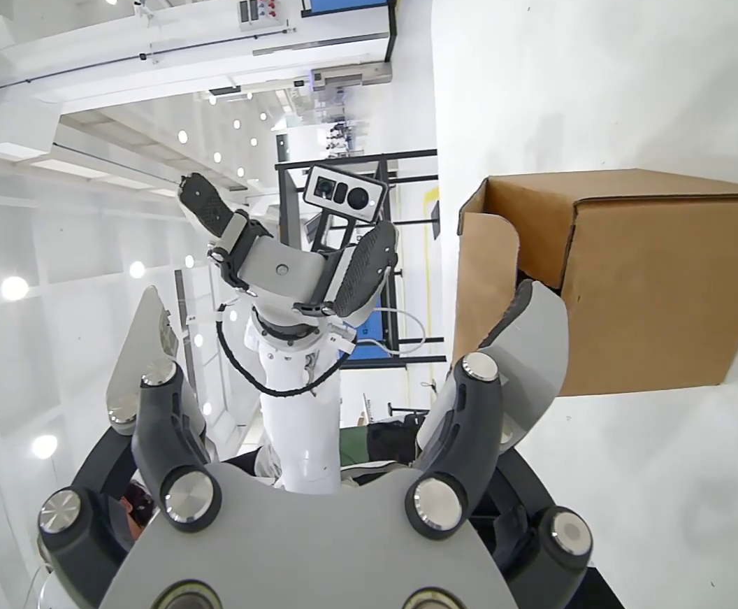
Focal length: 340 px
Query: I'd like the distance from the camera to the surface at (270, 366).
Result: 0.34 meters
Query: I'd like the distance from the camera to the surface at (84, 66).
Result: 2.67 meters
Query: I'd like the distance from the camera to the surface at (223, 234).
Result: 0.19 meters
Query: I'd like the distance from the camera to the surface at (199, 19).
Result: 2.87 meters
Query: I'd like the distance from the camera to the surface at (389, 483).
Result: 0.07 meters
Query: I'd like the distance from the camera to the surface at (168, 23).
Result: 2.81 meters
